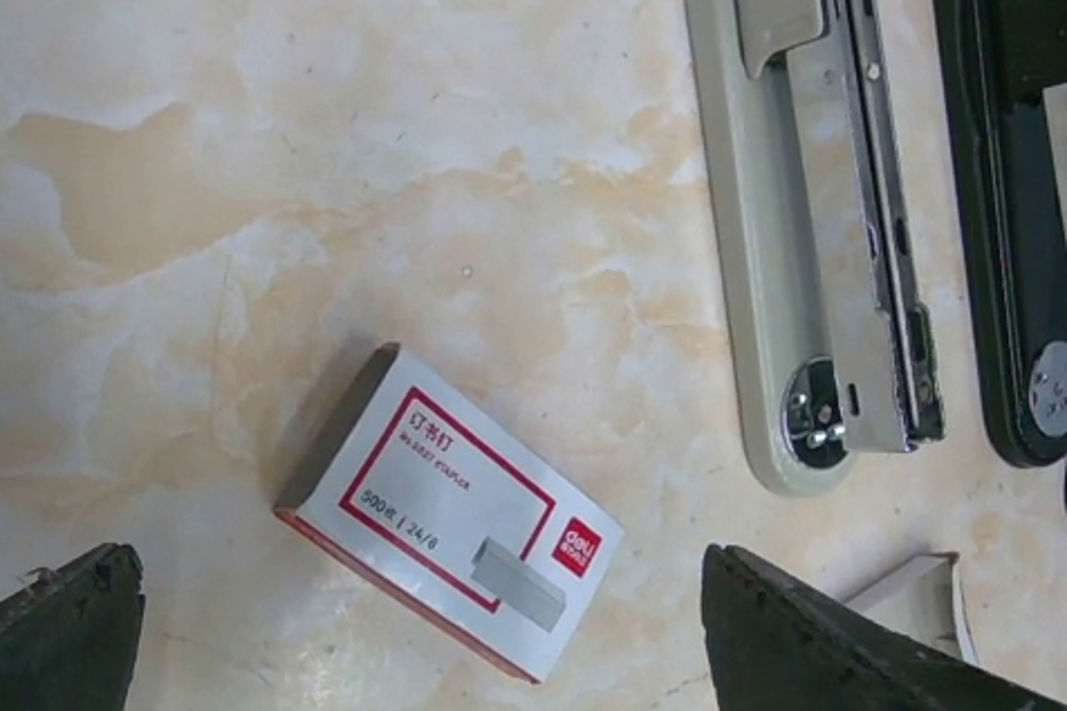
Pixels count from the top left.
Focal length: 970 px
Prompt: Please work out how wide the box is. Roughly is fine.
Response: About 4cm

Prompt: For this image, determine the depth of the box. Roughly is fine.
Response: About 18cm

